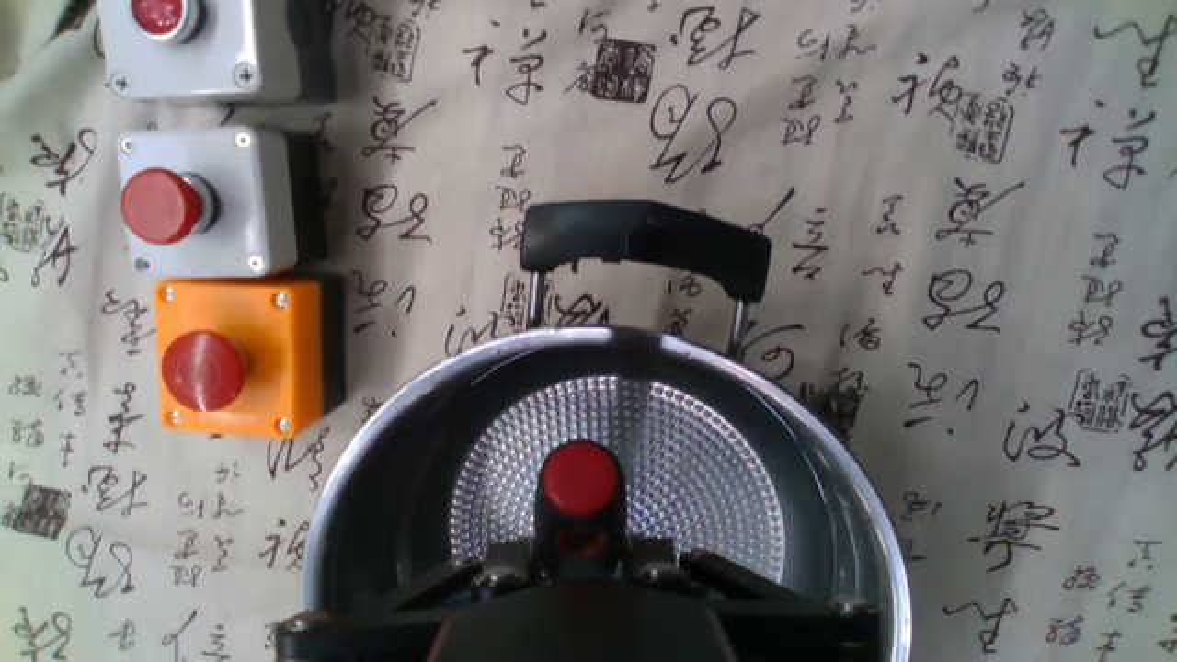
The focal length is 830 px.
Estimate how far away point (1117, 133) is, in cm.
41.3
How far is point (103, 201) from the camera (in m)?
0.473
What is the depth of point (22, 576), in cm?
52.5
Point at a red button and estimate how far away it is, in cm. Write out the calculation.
Pixel: (203, 357)
Edges: (162, 371), (245, 371)
Apparent span = 245 - 162 = 83 px
Real span ≈ 3.9 cm
Distance = focal length · real span / apparent span = 830 · 3.9 / 83 = 39.0 cm
